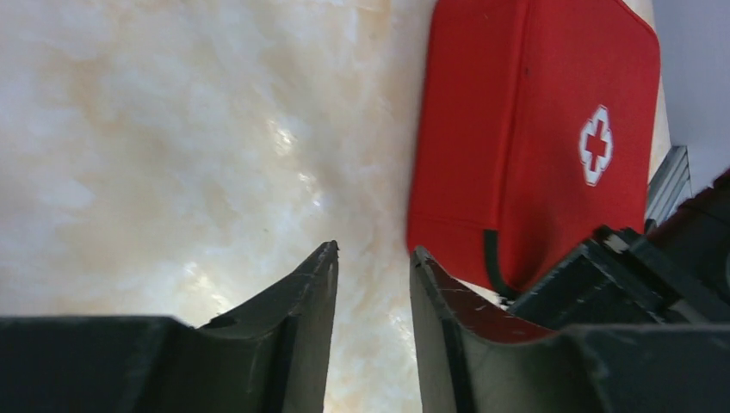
Prompt: whats closer to the camera pixel (222, 219) or pixel (284, 344)
Response: pixel (284, 344)

Prompt: Please tell me the depth of pixel (475, 121) as seen from the camera. [m]
Response: 0.261 m

Prompt: Of pixel (411, 109) and pixel (526, 175), which has the smaller depth?
Response: pixel (526, 175)

Prompt: Depth check: is pixel (212, 264) in front of pixel (524, 278) from the camera's point of view? Reply YES or NO.
Response: YES

Prompt: If you measured straight from pixel (212, 264) to pixel (284, 344) with a ruler, what would you get? [m]
Response: 0.180 m

